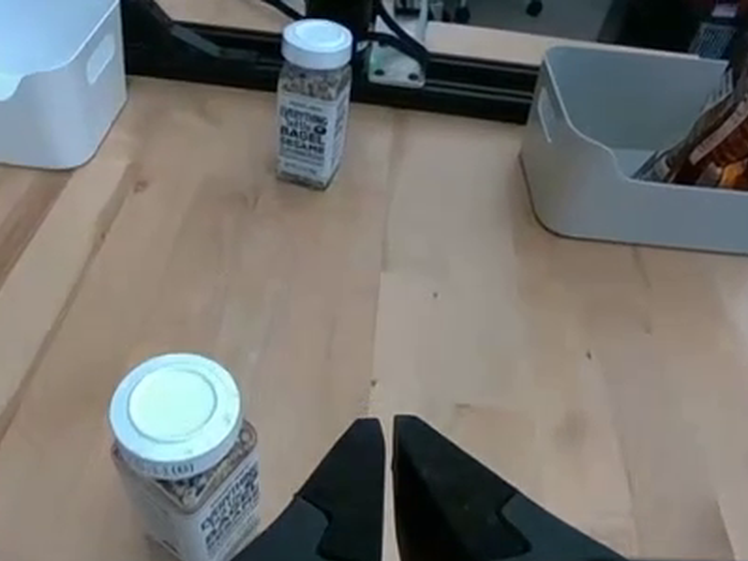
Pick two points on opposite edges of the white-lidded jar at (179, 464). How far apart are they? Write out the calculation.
True size ≈ 5.1 cm
Endpoints: (126, 484), (256, 436)
Apparent size = √((256 − 126)² + (484 − 436)²) = 139 px
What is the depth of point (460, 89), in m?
0.537
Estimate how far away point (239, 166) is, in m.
0.472
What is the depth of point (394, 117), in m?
0.532
